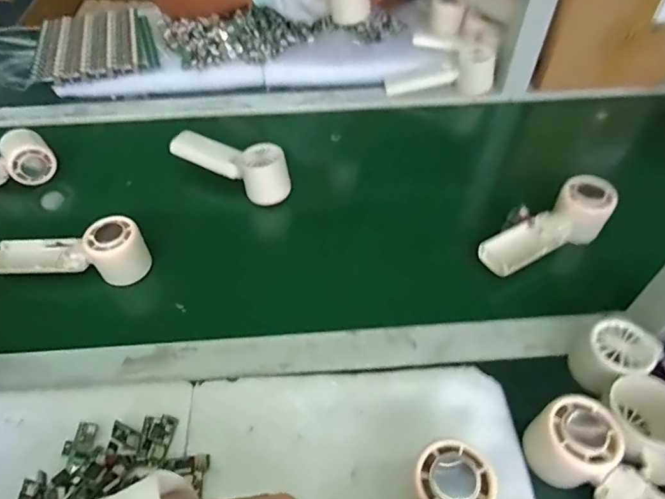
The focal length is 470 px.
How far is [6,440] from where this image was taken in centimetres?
38.1

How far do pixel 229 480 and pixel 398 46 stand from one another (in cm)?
68.9

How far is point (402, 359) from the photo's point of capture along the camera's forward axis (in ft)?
1.464

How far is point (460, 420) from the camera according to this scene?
0.396 meters

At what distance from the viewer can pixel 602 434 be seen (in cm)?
35.0

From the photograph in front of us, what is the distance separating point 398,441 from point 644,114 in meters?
0.671

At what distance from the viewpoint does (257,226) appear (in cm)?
61.8

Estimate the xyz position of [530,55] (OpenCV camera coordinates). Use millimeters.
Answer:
(284, -278, 695)

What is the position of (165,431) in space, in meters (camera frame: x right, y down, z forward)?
(-0.136, 0.147, 0.375)

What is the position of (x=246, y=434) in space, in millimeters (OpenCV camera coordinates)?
(-72, 154, 389)

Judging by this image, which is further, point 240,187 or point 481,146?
point 481,146

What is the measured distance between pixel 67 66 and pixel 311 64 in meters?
0.372

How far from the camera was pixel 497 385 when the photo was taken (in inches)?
16.65

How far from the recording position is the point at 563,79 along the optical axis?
2.441ft

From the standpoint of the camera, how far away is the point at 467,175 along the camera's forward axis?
31.98 inches

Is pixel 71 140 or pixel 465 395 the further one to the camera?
pixel 71 140

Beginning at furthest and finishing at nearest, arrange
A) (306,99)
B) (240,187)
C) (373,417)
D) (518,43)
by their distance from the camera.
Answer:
(306,99) > (518,43) > (240,187) > (373,417)

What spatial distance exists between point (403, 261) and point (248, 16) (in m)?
0.483

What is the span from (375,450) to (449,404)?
0.250 ft

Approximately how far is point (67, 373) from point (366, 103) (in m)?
0.556

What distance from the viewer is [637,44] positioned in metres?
0.701

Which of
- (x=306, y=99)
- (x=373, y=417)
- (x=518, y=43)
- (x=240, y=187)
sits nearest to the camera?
(x=373, y=417)

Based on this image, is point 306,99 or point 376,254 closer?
point 376,254
